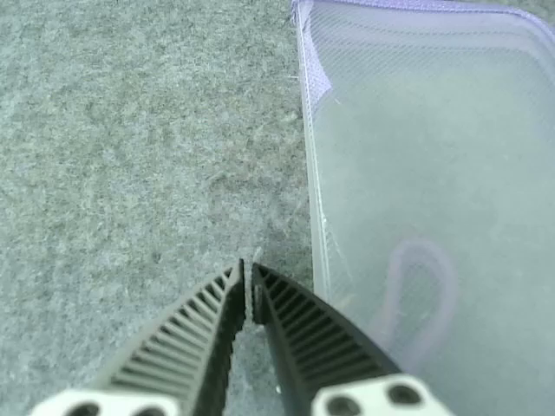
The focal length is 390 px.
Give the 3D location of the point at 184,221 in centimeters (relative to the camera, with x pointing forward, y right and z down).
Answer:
(17.4, -4.1, 0.6)

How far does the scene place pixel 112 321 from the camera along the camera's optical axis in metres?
0.160

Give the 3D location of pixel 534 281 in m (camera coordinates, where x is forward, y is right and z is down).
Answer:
(0.154, 0.102, 0.029)

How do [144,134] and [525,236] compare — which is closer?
[525,236]

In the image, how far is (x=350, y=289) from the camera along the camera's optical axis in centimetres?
15.8

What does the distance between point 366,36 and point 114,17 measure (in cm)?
14.1

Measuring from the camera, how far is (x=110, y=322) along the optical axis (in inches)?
6.29

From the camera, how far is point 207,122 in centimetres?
19.2

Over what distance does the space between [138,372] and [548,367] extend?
144 millimetres

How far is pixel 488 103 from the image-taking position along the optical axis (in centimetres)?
18.5

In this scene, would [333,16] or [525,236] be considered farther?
[333,16]

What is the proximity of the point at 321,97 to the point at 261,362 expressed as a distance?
12.5 cm

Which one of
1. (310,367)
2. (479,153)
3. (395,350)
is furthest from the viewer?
(479,153)

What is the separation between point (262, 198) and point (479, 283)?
0.313 ft

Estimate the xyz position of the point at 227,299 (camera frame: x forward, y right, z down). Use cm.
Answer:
(11.0, -1.3, 2.6)

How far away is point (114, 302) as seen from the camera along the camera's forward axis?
163 millimetres

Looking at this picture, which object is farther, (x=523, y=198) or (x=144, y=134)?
(x=144, y=134)

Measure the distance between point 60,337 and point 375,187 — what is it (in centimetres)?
14.6

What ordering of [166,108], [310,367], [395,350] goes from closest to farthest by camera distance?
[310,367]
[395,350]
[166,108]

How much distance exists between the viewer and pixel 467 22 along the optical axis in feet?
0.672

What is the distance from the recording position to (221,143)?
187 mm

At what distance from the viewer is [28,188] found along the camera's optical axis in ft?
0.610

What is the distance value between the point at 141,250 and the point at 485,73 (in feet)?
0.599
